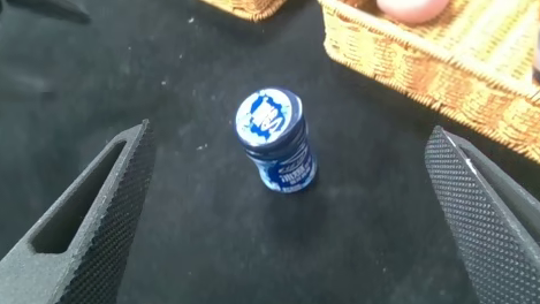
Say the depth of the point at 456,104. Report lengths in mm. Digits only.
292

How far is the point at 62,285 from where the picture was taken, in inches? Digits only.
2.8

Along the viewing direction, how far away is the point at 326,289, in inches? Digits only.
10.6

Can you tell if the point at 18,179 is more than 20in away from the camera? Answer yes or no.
no

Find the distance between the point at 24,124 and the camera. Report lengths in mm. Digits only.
428

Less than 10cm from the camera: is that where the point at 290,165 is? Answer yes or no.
no

